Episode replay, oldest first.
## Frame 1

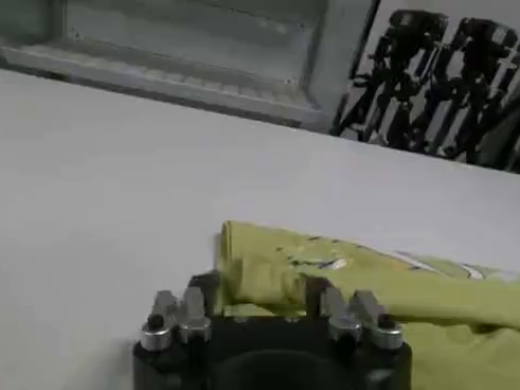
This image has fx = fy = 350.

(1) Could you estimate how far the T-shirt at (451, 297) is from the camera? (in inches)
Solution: About 10.4 inches from the camera.
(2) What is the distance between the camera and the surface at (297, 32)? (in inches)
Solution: Roughly 50.5 inches from the viewpoint.
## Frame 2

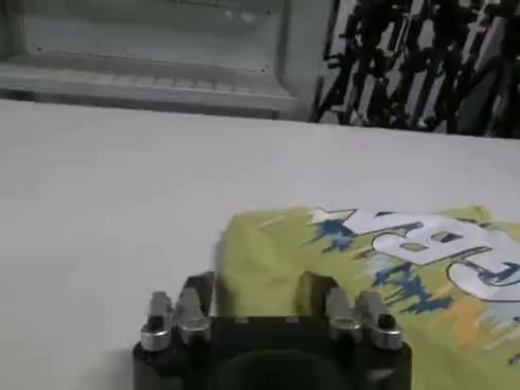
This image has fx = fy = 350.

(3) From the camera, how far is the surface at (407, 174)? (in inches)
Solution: The surface at (407, 174) sits about 18.2 inches away.
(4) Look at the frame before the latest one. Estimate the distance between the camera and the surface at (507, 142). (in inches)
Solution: Approximately 52.6 inches.
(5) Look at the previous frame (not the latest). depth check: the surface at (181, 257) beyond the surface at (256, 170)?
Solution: no
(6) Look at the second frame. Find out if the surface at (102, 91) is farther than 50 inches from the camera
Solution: no
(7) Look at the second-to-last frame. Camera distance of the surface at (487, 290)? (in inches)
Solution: The depth is 11.2 inches.
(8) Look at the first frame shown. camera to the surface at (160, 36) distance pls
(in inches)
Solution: I'd say 49.3 inches.
